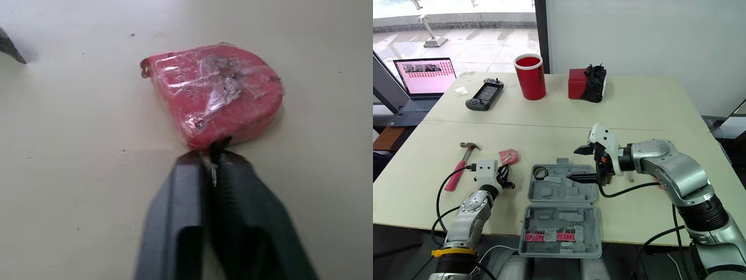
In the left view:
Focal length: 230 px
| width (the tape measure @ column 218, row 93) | 5.2 cm |
